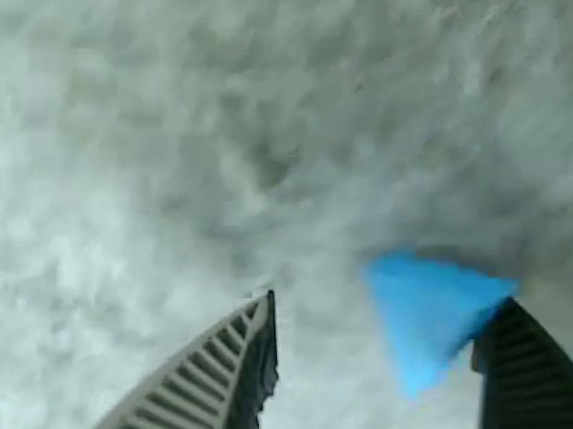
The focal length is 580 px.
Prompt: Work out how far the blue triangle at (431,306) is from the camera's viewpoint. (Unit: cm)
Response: about 11.8 centimetres

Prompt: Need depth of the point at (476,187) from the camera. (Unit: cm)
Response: about 12.2 centimetres

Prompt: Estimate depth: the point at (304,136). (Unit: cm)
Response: about 12.4 centimetres

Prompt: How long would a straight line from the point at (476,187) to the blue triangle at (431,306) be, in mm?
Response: about 27 millimetres

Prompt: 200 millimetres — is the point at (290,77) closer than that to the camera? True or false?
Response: true

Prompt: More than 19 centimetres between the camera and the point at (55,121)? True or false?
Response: false

